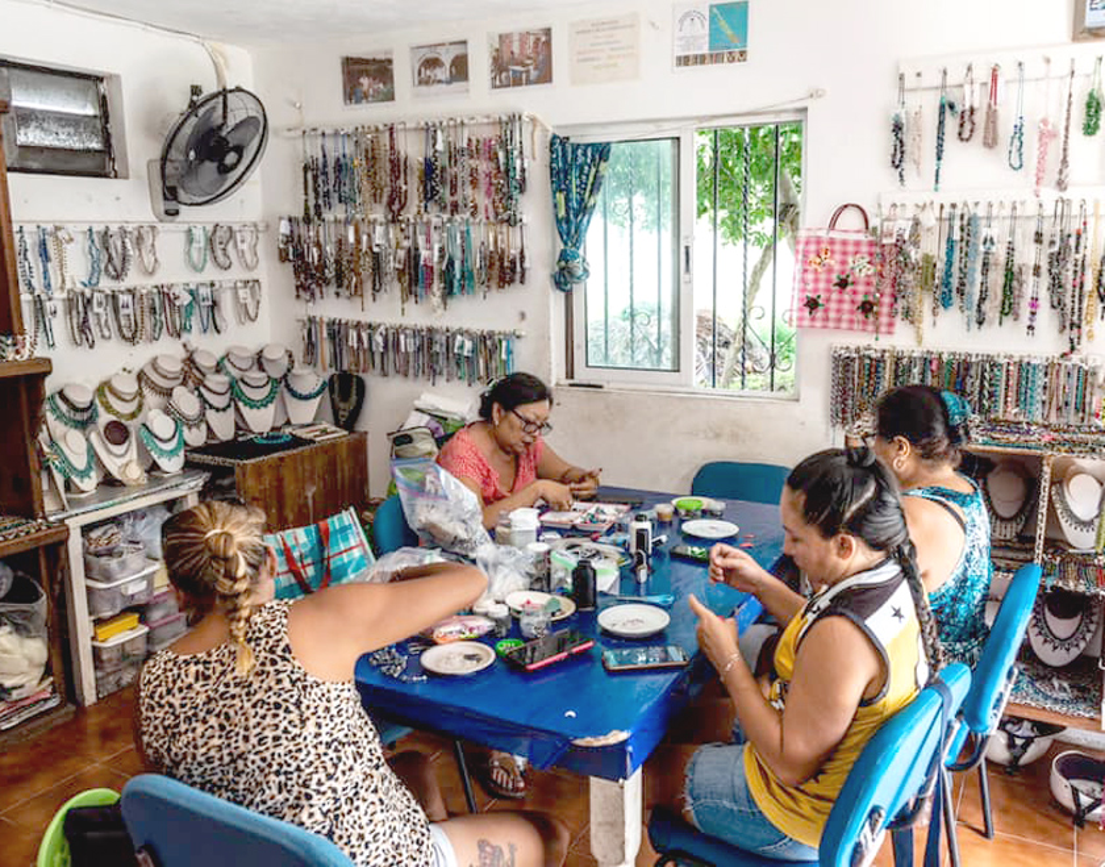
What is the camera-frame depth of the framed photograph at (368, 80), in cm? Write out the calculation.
Edge pixels: (341, 80), (394, 80)
Real span parallel to the image plane ~ 24.0 cm
Span in pixels = 394 - 341 = 53 px
Focal length ~ 980 px
Depth = focal length * real span / span in pixels = 980 * 24.0 / 53 = 443.8 cm
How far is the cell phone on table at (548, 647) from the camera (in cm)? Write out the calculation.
Edge pixels: (508, 664), (588, 636)
Real span parallel to the image plane ~ 18.0 cm
Span in pixels = sqrt((588 - 508)**2 + (664 - 636)**2) = 85 px
Depth = focal length * real span / span in pixels = 980 * 18.0 / 85 = 207.5 cm
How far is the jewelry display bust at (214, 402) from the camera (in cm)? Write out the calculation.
Edge pixels: (212, 373), (223, 441)
Real span parallel to the image plane ~ 31.5 cm
Span in pixels = sqrt((223 - 212)**2 + (441 - 373)**2) = 69 px
Depth = focal length * real span / span in pixels = 980 * 31.5 / 69 = 447.4 cm
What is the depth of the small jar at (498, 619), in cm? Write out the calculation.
Edge pixels: (490, 602), (507, 635)
Real span parallel to the image plane ~ 8.7 cm
Span in pixels = sqrt((507 - 490)**2 + (635 - 602)**2) = 37 px
Depth = focal length * real span / span in pixels = 980 * 8.7 / 37 = 230.4 cm
